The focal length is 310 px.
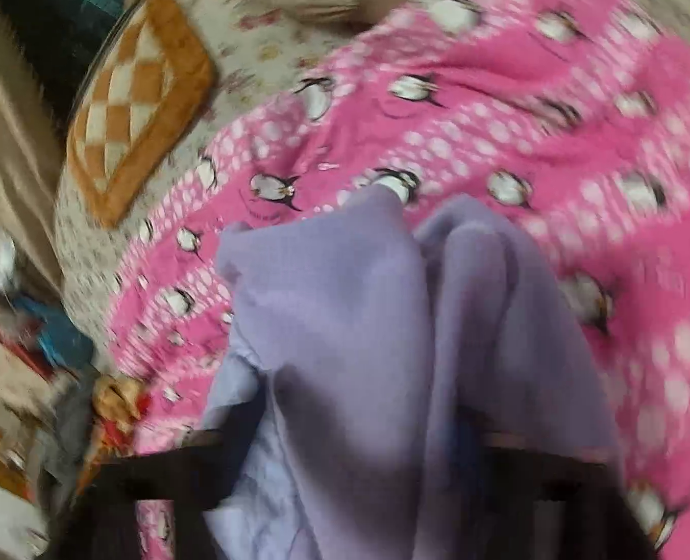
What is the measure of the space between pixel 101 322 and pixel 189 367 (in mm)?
445

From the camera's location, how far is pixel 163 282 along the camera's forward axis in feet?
1.48

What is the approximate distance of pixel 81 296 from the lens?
0.65 metres

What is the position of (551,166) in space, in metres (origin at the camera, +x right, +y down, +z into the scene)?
(0.186, -0.106, 0.224)

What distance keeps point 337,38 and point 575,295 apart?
13.59 inches

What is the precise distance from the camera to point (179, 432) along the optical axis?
14.32 inches

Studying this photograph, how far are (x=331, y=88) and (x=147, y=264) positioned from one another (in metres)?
0.42

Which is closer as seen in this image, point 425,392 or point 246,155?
point 425,392

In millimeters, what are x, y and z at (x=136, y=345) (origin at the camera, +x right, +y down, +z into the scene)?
(-432, 129, 532)

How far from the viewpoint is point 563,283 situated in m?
0.17

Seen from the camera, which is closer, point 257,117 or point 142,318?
point 257,117

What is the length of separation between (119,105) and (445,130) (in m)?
0.48

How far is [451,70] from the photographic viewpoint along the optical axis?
0.752 ft

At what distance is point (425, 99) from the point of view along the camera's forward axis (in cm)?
25.3

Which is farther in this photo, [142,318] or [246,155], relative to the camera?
[142,318]

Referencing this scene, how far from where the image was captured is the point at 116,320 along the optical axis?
532 millimetres

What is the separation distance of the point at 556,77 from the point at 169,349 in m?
0.67

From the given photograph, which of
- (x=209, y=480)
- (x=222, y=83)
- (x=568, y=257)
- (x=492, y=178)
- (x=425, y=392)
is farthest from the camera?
(x=222, y=83)

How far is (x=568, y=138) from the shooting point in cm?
21.0

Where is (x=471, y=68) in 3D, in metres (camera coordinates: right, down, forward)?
(0.112, -0.193, 0.218)

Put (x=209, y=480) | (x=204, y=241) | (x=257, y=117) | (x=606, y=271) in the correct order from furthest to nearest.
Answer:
(x=204, y=241) → (x=257, y=117) → (x=606, y=271) → (x=209, y=480)

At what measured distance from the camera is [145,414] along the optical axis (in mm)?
491

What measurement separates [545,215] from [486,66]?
0.14 m
